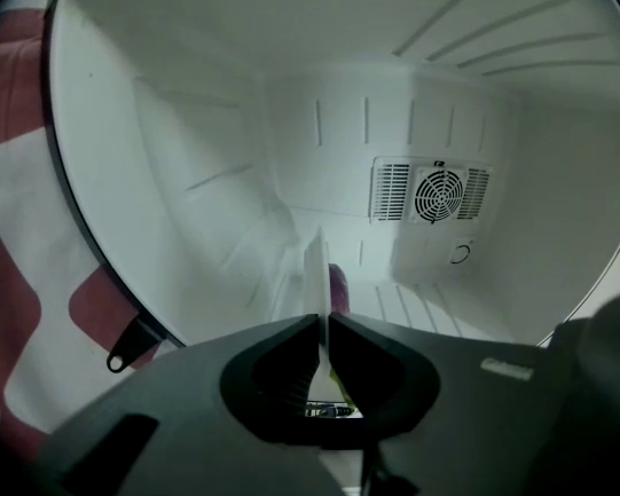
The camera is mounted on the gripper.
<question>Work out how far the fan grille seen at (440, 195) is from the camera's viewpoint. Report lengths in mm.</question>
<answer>225 mm</answer>
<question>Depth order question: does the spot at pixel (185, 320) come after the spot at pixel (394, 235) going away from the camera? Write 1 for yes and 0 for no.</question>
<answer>0</answer>
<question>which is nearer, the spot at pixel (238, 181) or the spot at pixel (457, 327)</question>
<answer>The spot at pixel (238, 181)</answer>
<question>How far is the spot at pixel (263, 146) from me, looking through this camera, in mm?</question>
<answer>203 mm</answer>
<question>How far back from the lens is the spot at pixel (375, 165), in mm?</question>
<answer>217 mm</answer>
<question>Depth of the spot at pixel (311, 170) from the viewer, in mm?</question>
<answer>232 mm</answer>
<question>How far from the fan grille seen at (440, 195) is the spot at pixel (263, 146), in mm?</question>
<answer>277 mm</answer>
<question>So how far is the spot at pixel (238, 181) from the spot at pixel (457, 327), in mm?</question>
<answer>386 mm</answer>
